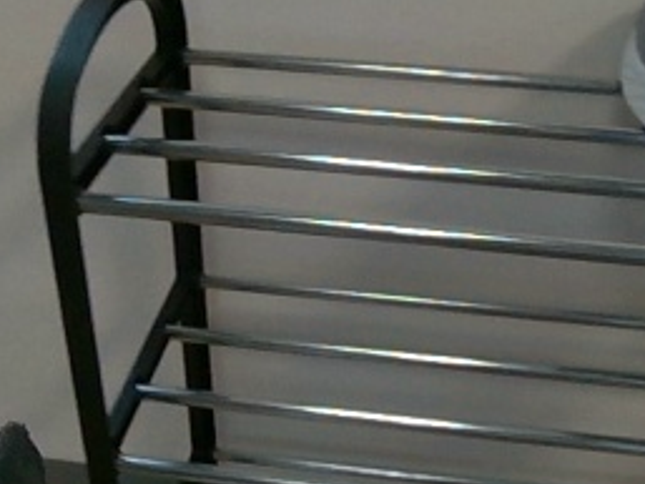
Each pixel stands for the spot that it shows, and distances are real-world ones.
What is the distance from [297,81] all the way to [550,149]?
0.148 m

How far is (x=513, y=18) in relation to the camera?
0.539m

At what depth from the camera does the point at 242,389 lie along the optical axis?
2.335 ft

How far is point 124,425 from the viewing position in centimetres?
53.8

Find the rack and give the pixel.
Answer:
(114, 174)

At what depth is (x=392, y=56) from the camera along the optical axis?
1.839ft

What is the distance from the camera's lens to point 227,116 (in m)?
0.576

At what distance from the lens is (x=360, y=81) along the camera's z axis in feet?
1.852

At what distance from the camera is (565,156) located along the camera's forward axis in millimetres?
563

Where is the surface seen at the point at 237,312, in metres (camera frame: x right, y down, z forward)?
(-0.057, 0.047, 0.671)

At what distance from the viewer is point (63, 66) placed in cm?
40.7

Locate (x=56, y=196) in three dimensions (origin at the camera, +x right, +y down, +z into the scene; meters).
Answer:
(-0.111, -0.019, 0.423)
